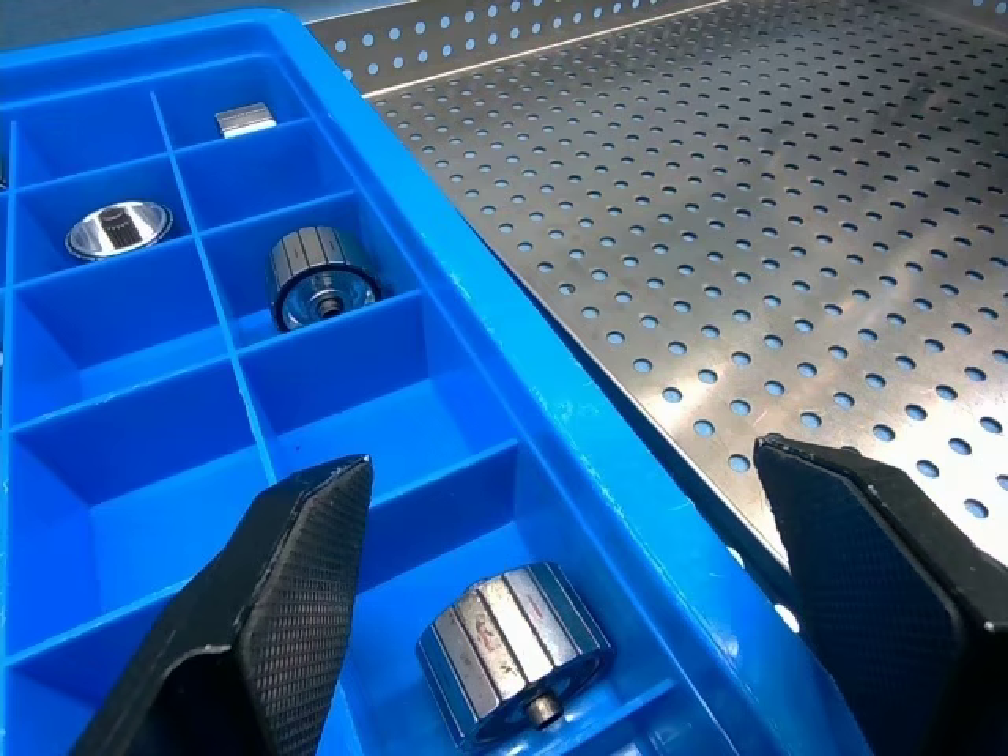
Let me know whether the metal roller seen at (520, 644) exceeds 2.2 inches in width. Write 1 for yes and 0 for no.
0

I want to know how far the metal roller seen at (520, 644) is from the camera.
4.2 inches

